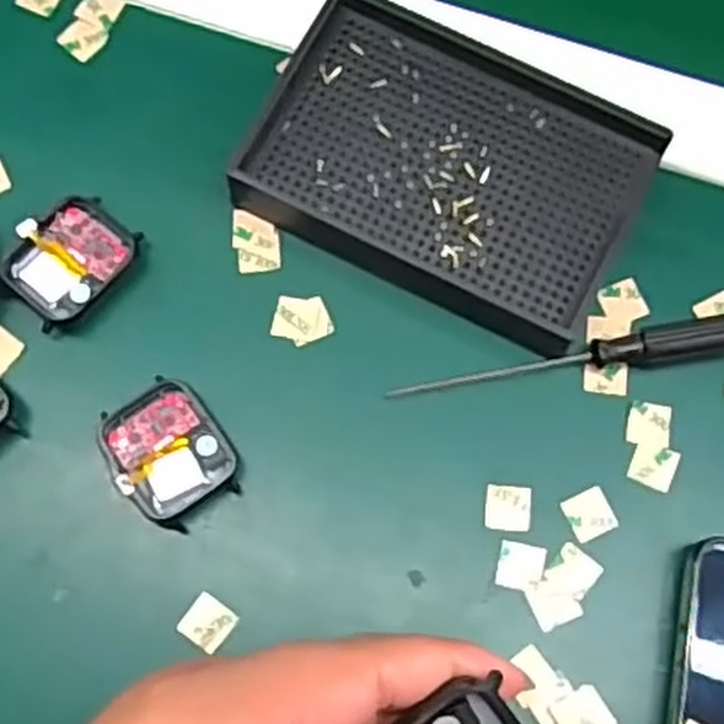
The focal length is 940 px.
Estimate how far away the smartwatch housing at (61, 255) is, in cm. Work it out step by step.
Opposite edges: (21, 299), (107, 212)
True size ≈ 4.4 cm
Size in the image = sqrt((107 - 21)^2 + (299 - 212)^2) = 122 px
Distance = focal length * true size / size in the image = 940 * 4.4 / 122 = 33.9 cm
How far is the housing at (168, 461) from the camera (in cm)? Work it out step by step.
Opposite edges: (130, 401), (200, 504)
True size ≈ 4.3 cm
Size in the image = sqrt((200 - 130)^2 + (504 - 401)^2) = 125 px
Distance = focal length * true size / size in the image = 940 * 4.3 / 125 = 32.3 cm
